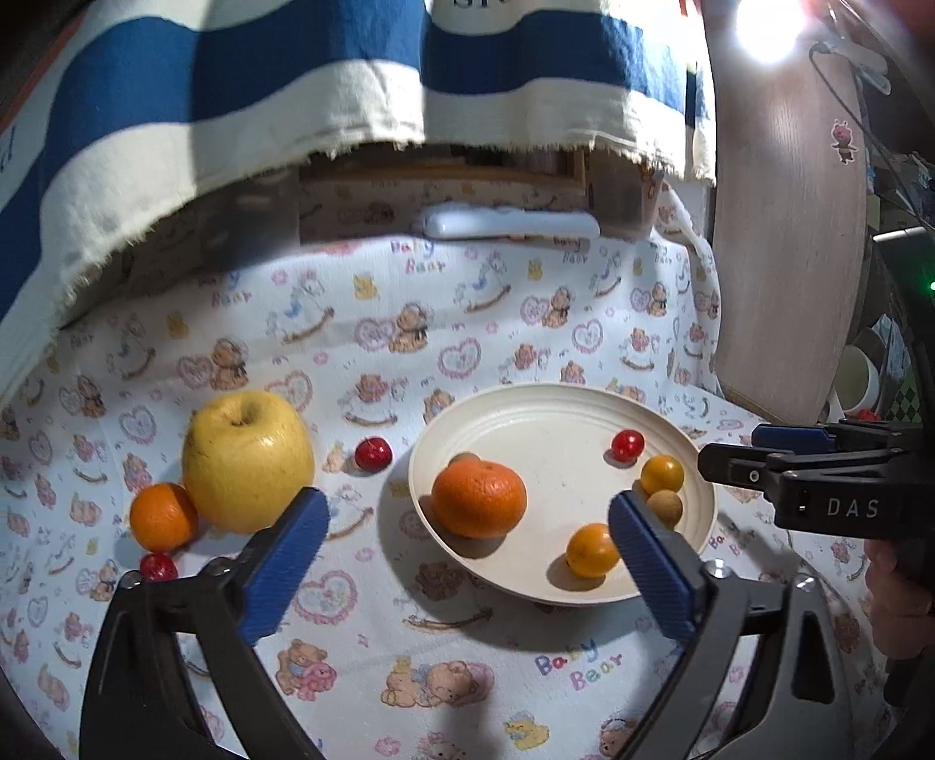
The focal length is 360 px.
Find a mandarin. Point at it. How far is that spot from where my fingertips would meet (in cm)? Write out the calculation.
Where the fingertips would meet: at (465, 483), depth: about 13.1 cm
Mandarin: at (478, 500), depth: about 16.6 cm
Ahead = object depth - fingertip depth = 16.6 - 13.1 = 3.5 cm
Right of the fingertips: about 0.6 cm
Down from the fingertips: about 1.8 cm
Straight-line distance = sqrt(ahead^2 + right^2 + down^2) = sqrt(3.5^2 + 0.6^2 + 1.8^2) = 4.0 cm
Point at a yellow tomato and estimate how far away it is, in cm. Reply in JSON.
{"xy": [592, 555], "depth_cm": 15.0}
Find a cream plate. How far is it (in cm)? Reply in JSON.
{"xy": [550, 431], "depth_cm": 26.9}
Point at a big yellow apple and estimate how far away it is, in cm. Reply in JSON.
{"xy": [248, 458], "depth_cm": 16.0}
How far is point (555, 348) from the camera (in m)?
0.317
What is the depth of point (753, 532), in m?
0.170
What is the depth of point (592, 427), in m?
0.274
